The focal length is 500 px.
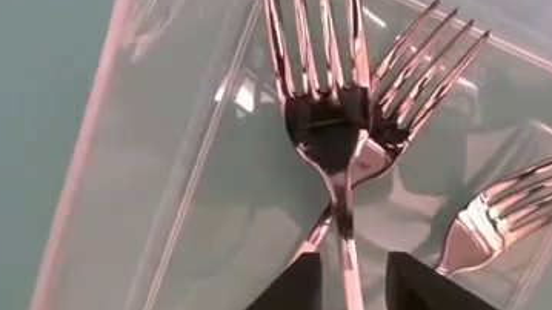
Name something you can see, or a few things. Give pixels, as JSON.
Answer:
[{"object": "fork shaft", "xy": [351, 258]}]

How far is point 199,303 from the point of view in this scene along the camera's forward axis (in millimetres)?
172

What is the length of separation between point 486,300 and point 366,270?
4.4 cm

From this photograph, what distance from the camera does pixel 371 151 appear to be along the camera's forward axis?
0.467 feet

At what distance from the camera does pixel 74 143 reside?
164mm

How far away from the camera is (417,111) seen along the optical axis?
150 millimetres

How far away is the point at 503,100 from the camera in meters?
0.153

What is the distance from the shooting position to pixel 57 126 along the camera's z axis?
0.536 feet

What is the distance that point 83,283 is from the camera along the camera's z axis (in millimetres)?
174

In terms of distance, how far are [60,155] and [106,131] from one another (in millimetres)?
17

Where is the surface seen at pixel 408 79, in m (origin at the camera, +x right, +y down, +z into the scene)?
(0.040, -0.023, 0.150)

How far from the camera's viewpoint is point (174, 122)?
0.529ft

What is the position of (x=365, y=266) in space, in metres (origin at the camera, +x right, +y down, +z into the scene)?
(0.030, 0.038, 0.167)

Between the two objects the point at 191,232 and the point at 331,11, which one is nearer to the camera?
the point at 331,11

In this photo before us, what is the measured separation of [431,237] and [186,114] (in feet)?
0.292

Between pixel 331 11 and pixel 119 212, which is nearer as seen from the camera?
pixel 331 11

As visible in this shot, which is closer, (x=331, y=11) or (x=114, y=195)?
(x=331, y=11)

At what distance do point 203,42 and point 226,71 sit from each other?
0.036ft
